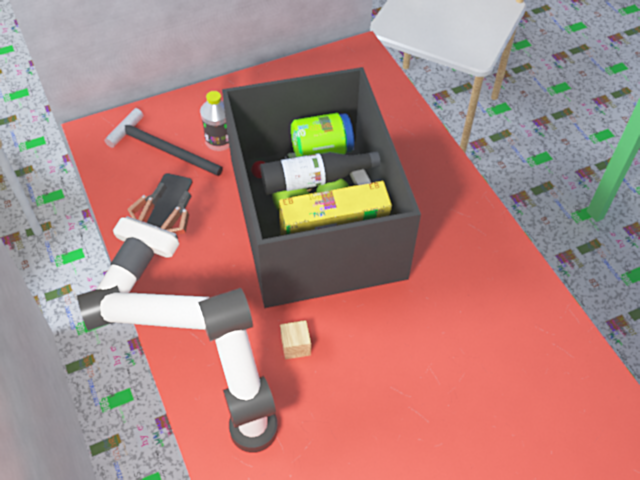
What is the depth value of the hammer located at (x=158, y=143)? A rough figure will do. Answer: 177 centimeters
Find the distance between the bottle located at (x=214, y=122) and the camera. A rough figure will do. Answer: 171 centimeters
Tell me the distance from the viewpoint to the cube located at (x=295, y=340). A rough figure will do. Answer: 145 centimeters
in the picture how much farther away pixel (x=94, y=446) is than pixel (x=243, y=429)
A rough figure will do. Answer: 90 centimeters
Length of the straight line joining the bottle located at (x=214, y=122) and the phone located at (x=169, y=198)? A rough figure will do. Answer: 19 centimeters
